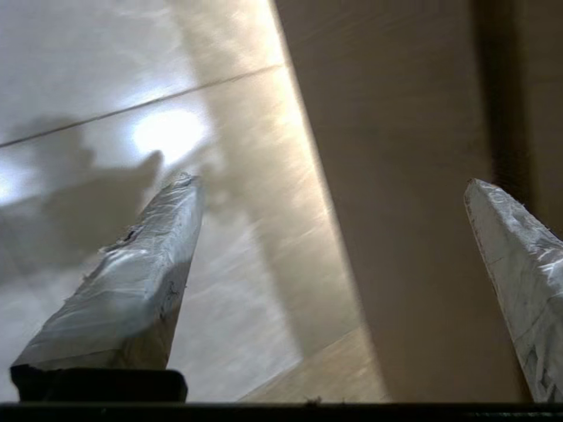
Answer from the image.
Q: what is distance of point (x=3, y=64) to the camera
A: 48.8 cm
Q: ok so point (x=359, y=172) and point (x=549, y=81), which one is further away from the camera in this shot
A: point (x=359, y=172)
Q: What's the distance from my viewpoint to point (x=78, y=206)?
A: 54.5 cm
